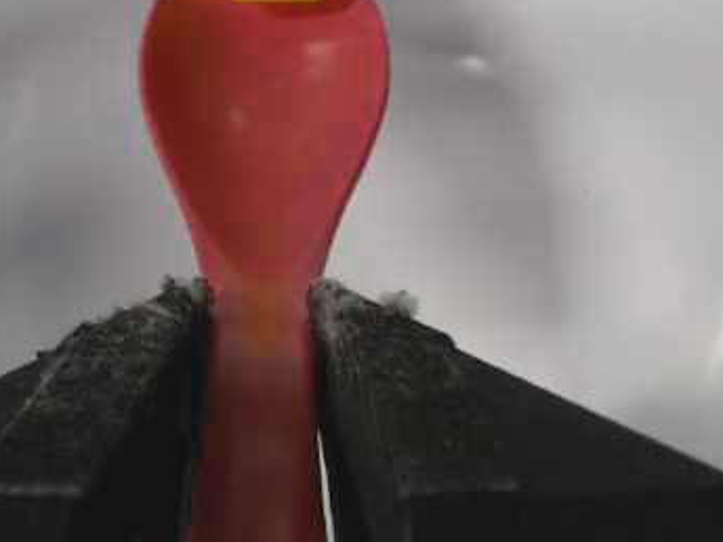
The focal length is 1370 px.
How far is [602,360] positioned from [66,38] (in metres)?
0.109

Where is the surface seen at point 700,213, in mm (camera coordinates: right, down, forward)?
(55, -9, 224)

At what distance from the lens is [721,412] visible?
0.676 ft

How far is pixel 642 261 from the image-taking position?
9.04 inches

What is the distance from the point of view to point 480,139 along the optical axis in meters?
0.252

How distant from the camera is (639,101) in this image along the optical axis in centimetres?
23.3

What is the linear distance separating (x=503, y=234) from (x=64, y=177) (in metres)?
0.080

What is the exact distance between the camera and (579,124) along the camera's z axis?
242mm

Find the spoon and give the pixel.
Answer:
[267, 110]

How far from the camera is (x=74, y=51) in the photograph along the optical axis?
9.55 inches

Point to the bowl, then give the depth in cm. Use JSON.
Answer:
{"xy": [608, 173], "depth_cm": 23.7}

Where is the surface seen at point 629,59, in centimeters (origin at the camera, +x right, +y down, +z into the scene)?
(4.5, -3.6, 23.3)

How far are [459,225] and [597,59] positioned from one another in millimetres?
39

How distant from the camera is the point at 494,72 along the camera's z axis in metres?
0.251

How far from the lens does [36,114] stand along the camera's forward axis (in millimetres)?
241
